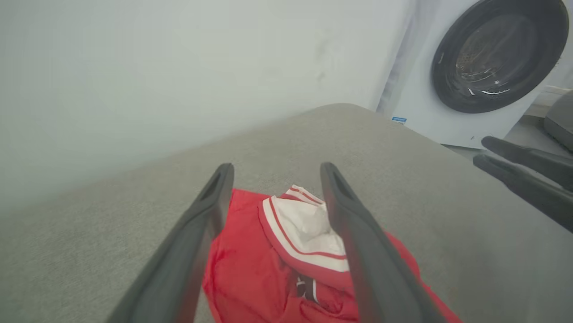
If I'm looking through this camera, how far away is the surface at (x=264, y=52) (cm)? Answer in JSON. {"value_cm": 57.0}
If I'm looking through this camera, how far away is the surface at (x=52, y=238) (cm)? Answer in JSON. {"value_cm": 24.7}
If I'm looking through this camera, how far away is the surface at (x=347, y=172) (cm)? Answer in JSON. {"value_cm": 38.7}
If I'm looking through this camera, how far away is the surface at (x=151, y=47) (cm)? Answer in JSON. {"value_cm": 41.3}
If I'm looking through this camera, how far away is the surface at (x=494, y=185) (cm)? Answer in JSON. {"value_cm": 40.9}
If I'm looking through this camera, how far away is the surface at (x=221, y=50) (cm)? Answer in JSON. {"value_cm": 49.9}
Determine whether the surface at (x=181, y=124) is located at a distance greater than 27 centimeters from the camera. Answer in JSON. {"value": true}
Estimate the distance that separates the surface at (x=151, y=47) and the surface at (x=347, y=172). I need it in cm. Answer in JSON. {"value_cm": 43.7}
